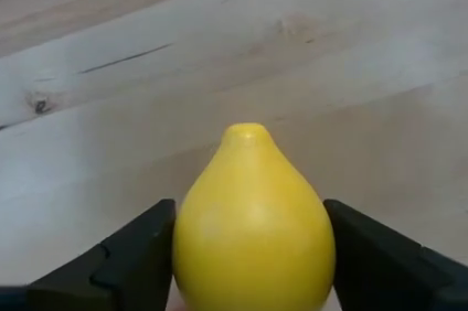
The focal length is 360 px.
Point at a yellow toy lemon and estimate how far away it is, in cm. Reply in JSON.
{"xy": [252, 236], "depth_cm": 8.0}
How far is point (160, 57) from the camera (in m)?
0.104
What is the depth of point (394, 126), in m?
0.106
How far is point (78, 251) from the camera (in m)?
0.125
